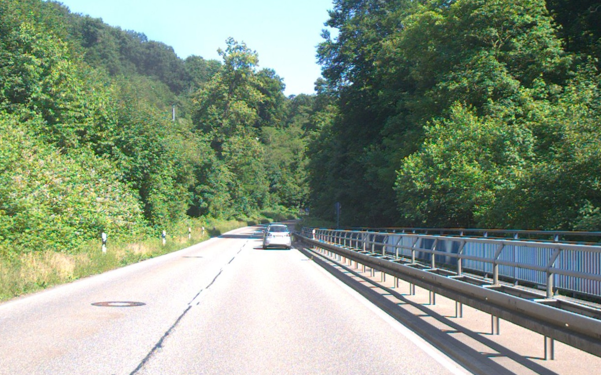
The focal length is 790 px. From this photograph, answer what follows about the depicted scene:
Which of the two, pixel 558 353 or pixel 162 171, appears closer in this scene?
pixel 558 353

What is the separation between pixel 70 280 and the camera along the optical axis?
21.6m

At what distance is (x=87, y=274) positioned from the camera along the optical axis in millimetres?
22857

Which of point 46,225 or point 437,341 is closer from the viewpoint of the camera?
point 437,341

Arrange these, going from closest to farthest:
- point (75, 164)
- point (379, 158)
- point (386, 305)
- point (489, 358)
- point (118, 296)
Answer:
point (489, 358) → point (386, 305) → point (118, 296) → point (75, 164) → point (379, 158)

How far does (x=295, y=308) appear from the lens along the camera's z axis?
14.6 meters

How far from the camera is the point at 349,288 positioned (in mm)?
19481

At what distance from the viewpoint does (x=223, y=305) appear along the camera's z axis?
49.0ft

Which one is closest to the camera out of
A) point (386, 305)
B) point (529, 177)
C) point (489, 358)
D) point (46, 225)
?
point (489, 358)

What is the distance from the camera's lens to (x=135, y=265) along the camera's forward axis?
28929 mm

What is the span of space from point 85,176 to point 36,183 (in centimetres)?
970

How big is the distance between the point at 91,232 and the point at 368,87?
149ft

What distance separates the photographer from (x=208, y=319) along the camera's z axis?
505 inches

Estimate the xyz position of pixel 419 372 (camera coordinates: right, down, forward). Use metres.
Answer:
(1.27, 1.89, 8.43)

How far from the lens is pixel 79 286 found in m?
19.3

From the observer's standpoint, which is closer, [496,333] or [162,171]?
[496,333]

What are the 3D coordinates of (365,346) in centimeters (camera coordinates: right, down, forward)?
(85, 196, 1018)

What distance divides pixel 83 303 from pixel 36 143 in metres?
20.8

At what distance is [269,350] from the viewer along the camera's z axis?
386 inches

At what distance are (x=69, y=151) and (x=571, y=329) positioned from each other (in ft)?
111

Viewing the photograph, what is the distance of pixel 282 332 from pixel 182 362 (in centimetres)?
265

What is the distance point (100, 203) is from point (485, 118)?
20.8 meters

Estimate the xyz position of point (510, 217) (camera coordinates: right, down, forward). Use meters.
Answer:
(8.88, 1.21, 33.61)
